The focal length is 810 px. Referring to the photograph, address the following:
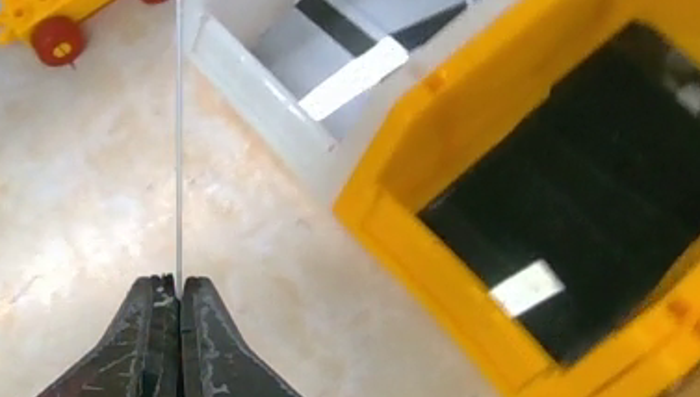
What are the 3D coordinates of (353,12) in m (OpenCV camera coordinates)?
(0.000, -0.093, 0.405)

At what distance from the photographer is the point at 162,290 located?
0.132 m

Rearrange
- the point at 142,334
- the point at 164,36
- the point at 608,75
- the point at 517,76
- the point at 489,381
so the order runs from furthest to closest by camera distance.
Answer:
the point at 164,36
the point at 608,75
the point at 517,76
the point at 489,381
the point at 142,334

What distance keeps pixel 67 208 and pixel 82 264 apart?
0.032 m

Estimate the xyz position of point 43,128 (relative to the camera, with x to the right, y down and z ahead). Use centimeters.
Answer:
(-16.6, -3.8, 41.5)

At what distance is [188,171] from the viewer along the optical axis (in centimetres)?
39.9

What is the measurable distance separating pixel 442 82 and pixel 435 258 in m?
0.069

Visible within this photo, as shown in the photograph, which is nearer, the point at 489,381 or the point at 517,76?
the point at 489,381

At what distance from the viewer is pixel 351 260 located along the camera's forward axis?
1.240ft

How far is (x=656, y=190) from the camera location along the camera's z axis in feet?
1.201

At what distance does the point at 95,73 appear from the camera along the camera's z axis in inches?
16.64

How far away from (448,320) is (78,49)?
24.3 cm

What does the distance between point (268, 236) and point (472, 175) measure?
0.097 metres

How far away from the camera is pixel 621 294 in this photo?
0.353m

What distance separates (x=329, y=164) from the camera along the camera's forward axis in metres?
0.346

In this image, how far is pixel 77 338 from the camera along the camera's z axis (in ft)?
1.236

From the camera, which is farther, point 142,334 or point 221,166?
point 221,166

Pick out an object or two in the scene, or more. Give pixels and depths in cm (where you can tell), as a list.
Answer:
- thin silvery card (177, 108)
- bright orange plastic bin (453, 294): 32.8 cm
